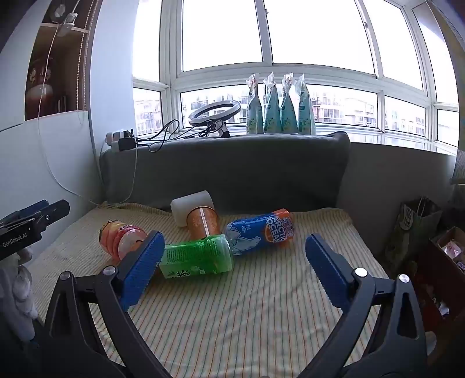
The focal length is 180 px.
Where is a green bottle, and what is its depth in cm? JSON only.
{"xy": [209, 255], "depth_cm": 25.8}
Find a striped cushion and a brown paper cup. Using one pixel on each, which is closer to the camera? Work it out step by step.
Striped cushion: at (259, 319), depth ~ 18.8 cm
Brown paper cup: at (202, 219), depth ~ 34.2 cm
Compare the depths: 18.8 < 34.2
Closer to the camera: striped cushion
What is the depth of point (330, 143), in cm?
41.1
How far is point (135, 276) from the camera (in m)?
0.066
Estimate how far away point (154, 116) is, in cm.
111.0
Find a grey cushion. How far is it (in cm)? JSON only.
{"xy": [260, 174], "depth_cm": 46.9}
